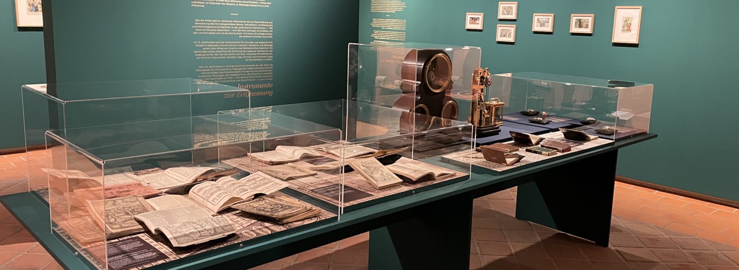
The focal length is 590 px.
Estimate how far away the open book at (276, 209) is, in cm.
232.2
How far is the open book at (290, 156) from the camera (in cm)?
245.9
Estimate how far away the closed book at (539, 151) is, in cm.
368.9
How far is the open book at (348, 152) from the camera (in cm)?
288.5
